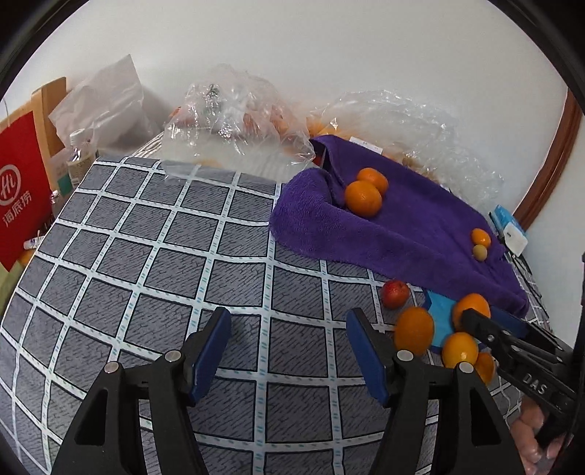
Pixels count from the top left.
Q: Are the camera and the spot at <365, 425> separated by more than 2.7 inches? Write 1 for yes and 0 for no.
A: 1
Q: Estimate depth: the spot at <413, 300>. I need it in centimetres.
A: Approximately 16.9 centimetres.
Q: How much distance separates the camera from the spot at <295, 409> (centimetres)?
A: About 9.9 centimetres from the camera.
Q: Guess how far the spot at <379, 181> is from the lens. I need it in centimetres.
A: About 24.3 centimetres from the camera.
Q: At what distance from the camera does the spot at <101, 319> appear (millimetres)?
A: Depth: 98 millimetres.
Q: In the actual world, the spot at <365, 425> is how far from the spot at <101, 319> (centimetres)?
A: 16.9 centimetres
